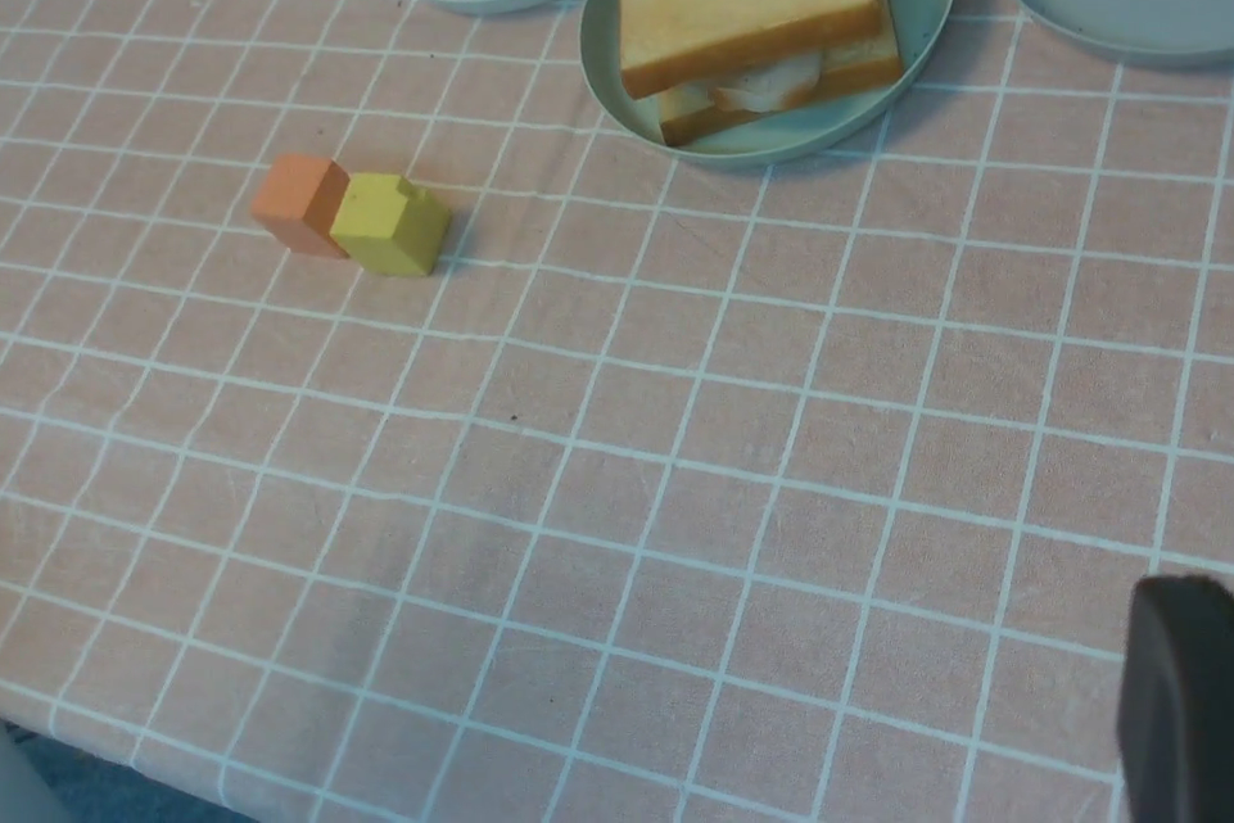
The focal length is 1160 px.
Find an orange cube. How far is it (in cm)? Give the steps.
Position in the image: (302, 191)
Opposite edges: (297, 251), (306, 155)
Size in pixels = √((306 - 297)² + (251 - 155)²) = 96 px
Actual size ≈ 4.7 cm
Depth = focal length × actual size / size in pixels = 1160 × 4.7 / 96 = 56.8 cm
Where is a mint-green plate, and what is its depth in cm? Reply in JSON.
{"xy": [804, 131], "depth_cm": 53.6}
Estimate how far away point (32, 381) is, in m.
0.601
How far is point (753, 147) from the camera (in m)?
0.540
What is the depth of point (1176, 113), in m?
0.490
